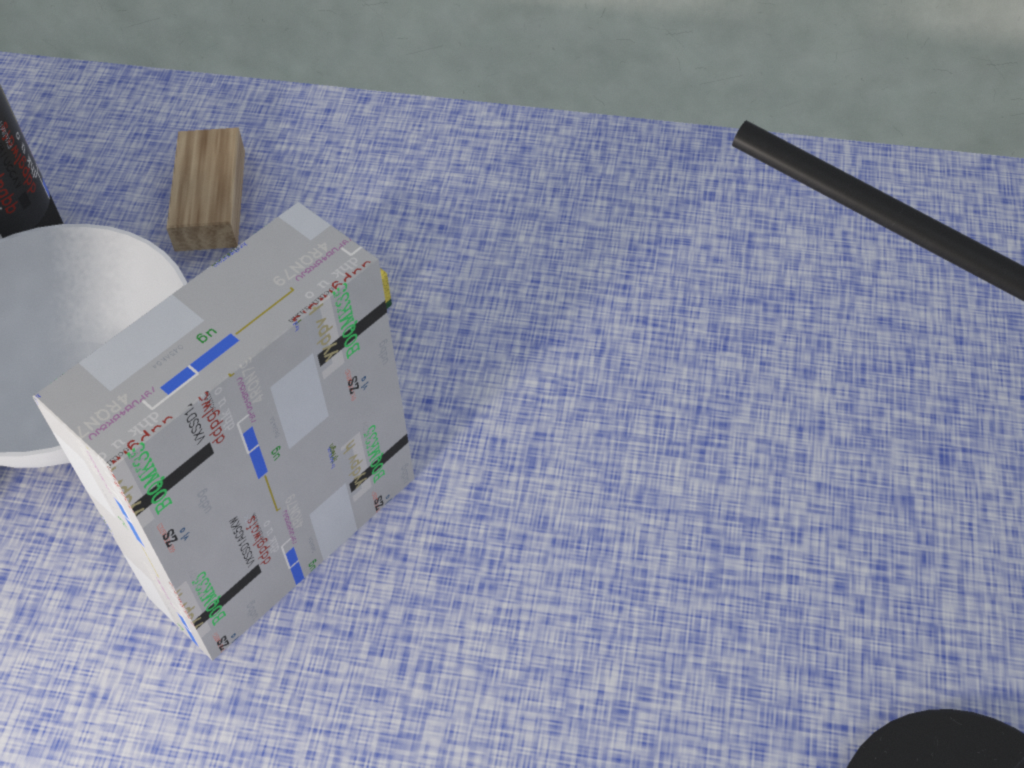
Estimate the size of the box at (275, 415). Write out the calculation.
Actual size ≈ 18.1 cm
Opposite edges: (113, 534), (390, 332)
Apparent size = sqrt((390 - 113)^2 + (534 - 332)^2) = 343 px
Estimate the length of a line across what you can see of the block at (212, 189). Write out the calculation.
Actual size ≈ 5.0 cm
Opposite edges: (171, 187), (241, 192)
Apparent size = sqrt((241 - 171)^2 + (192 - 187)^2) = 70 px
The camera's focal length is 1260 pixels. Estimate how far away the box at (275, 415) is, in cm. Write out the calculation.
Distance from the camera = focal length * actual size / apparent size = 1260 * 18.1 / 343 = 66.5 cm
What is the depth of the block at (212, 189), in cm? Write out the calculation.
Distance from the camera = focal length * actual size / apparent size = 1260 * 5.0 / 70 = 90.0 cm
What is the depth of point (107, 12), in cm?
132.4
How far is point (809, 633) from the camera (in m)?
0.731
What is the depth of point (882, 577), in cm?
75.1
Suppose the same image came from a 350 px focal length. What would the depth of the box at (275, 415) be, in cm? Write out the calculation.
Distance from the camera = focal length * actual size / apparent size = 350 * 18.1 / 343 = 18.5 cm
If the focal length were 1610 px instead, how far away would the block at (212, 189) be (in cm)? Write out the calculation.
Distance from the camera = focal length * actual size / apparent size = 1610 * 5.0 / 70 = 115.0 cm
